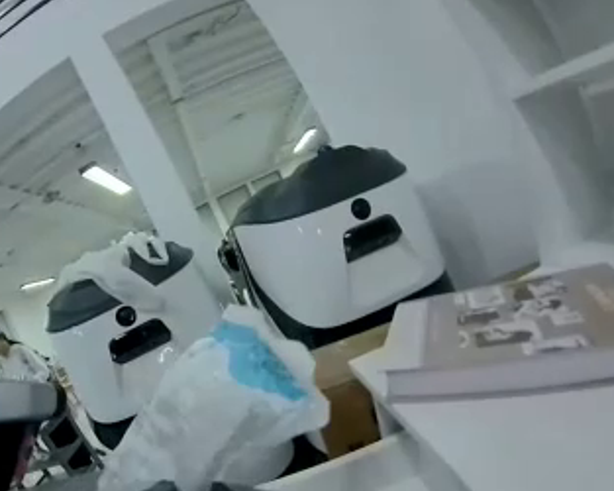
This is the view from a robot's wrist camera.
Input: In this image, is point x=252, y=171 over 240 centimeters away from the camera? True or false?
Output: true
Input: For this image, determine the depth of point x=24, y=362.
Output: Depth: 143.5 centimeters.
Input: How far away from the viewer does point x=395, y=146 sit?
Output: It's about 119.4 centimeters away.
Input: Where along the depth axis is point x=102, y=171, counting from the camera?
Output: It's roughly 258.4 centimeters from the lens.
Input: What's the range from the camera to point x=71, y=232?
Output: It's about 325.7 centimeters away.
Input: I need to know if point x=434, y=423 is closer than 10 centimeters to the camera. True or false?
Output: false
